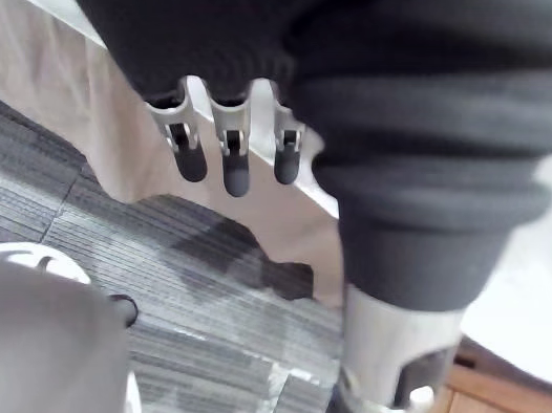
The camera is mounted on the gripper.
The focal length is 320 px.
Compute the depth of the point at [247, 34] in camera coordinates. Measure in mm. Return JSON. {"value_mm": 69}
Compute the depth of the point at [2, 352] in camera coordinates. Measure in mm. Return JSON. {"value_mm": 147}
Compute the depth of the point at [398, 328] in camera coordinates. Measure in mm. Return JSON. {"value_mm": 63}
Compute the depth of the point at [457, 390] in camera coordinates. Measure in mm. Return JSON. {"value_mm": 456}
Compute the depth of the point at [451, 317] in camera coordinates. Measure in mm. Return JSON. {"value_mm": 61}
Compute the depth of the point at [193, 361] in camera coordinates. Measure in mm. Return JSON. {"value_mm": 593}
